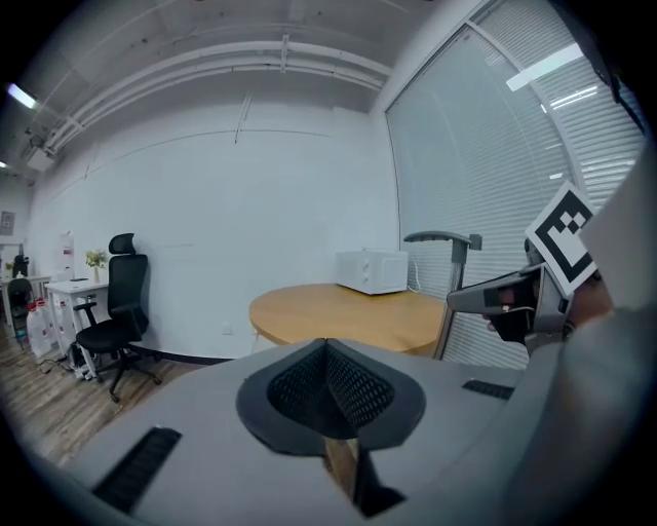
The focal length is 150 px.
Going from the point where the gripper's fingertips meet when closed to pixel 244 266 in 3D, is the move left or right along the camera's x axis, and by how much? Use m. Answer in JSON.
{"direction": "left", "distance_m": 0.607}

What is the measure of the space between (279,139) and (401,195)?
1.10 meters

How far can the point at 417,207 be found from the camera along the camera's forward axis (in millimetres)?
901

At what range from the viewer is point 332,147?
1155 millimetres

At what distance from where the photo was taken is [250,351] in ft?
3.58

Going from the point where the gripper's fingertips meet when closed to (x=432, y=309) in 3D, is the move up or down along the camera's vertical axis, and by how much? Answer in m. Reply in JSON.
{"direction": "down", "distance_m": 0.128}

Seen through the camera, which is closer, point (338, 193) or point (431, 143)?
point (431, 143)

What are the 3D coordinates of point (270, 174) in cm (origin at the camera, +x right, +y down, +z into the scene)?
(-43.5, -71.4, 106.3)

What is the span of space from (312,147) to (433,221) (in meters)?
1.11

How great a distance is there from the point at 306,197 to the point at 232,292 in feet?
3.00

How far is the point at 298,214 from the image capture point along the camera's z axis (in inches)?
44.38

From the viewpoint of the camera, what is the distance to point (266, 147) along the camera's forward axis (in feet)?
3.41

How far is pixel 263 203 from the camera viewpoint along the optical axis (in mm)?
1066

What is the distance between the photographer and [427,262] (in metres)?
0.86

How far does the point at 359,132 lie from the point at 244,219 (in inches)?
52.72

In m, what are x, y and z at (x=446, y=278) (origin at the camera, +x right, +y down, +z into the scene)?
(0.662, 0.074, 0.729)

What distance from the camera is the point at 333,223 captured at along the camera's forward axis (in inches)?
46.84

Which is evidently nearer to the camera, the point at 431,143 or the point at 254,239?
the point at 431,143

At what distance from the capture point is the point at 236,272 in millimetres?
1047

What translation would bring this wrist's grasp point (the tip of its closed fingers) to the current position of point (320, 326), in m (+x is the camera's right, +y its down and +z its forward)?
(-0.025, 0.133, 0.345)

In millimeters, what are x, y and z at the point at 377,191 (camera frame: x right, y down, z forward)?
(451, -657, 1256)

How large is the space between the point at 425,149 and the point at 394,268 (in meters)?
0.80

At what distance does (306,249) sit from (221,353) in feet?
3.70

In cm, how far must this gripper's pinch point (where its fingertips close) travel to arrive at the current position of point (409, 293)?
88.5

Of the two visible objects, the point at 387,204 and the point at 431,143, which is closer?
the point at 431,143

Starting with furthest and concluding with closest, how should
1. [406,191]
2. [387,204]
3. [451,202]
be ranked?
1. [387,204]
2. [406,191]
3. [451,202]

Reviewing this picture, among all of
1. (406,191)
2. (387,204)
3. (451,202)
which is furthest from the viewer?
(387,204)
